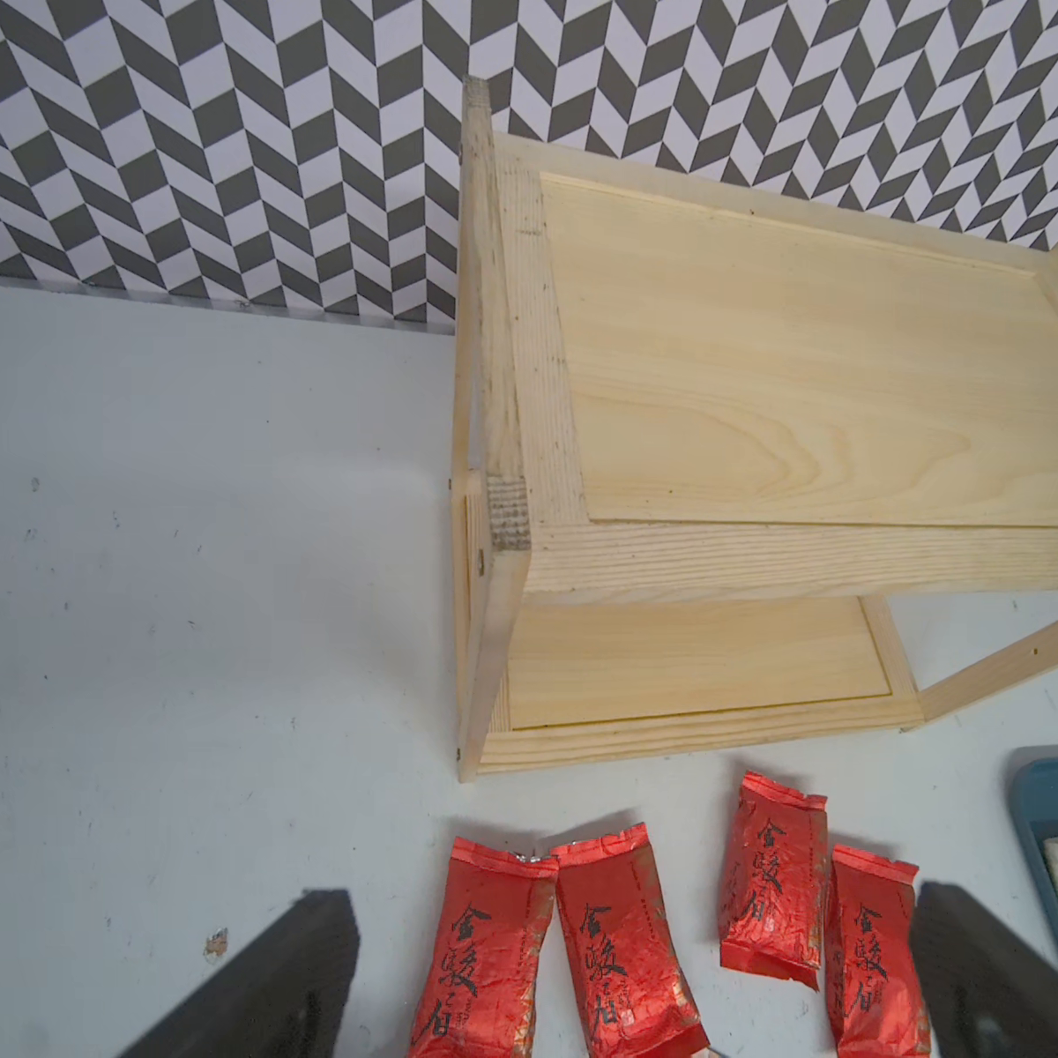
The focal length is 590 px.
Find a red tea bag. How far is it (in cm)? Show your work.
Pixel: (775, 861)
Endpoints: (725, 875), (826, 884)
Span in pixels = √((826 - 725)² + (884 - 875)²) = 101 px
Physical span ≈ 5.6 cm
Depth = focal length · physical span / span in pixels = 590 · 5.6 / 101 = 32.7 cm
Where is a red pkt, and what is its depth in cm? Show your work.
Pixel: (639, 1016)
Endpoints: (571, 967), (670, 938)
Span in pixels = √((670 - 571)² + (967 - 938)²) = 103 px
Physical span ≈ 5.0 cm
Depth = focal length · physical span / span in pixels = 590 · 5.0 / 103 = 28.6 cm
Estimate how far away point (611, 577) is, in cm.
15.6
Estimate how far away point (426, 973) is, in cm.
28.5
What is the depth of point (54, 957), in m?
0.25
